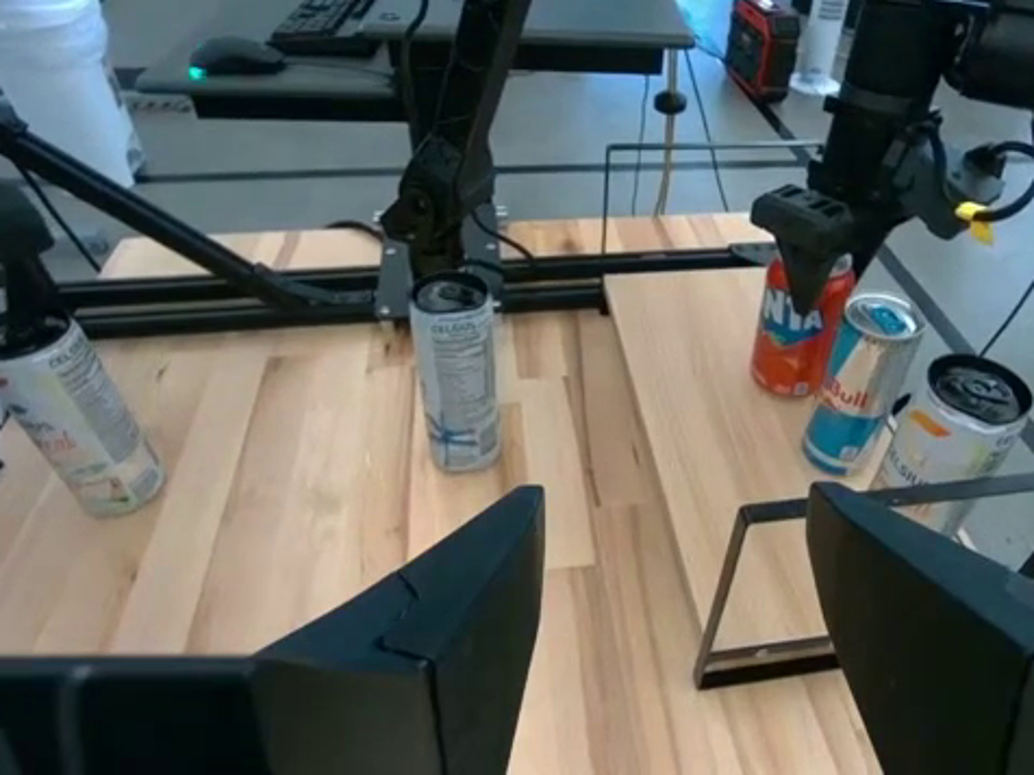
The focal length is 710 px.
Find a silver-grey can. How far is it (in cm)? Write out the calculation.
Location: (452, 300)
Edges: (420, 374), (493, 368)
Span in the image = √((493 − 420)² + (374 − 368)²) = 73 px
Actual span ≈ 5.3 cm
Distance from the camera = focal length × actual span / span in the image = 710 × 5.3 / 73 = 51.5 cm
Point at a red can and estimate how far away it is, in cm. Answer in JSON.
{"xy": [793, 339], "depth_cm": 54.5}
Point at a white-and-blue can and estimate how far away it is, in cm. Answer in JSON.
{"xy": [880, 328], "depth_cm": 44.7}
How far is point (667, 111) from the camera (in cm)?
134.6
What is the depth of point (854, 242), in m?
0.445
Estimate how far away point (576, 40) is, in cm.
96.8
